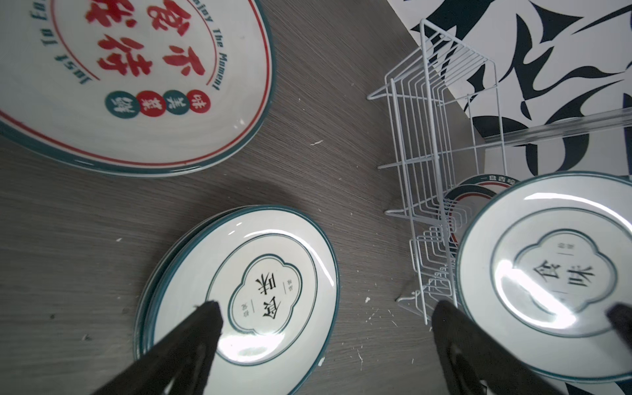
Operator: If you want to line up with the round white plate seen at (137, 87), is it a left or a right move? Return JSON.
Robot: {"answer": "left"}
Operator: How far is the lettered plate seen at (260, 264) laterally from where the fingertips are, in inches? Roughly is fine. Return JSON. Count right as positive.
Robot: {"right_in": -2}
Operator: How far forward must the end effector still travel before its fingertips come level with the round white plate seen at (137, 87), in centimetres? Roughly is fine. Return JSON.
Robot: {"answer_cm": 11}
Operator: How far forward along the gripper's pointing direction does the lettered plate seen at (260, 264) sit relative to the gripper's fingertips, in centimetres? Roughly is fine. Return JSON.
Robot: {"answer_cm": 9}
